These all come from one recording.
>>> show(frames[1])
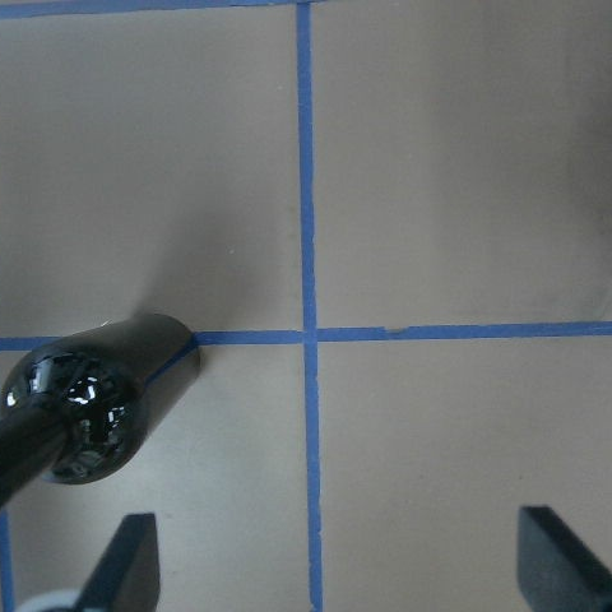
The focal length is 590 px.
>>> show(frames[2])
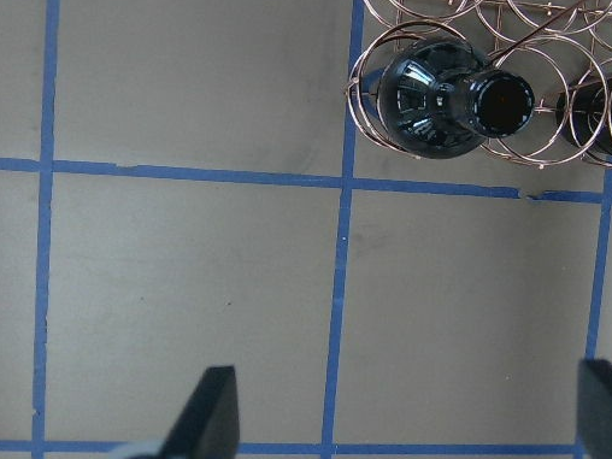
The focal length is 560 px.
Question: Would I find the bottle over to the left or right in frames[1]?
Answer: Left.

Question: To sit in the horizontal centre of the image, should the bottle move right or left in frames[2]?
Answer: Left.

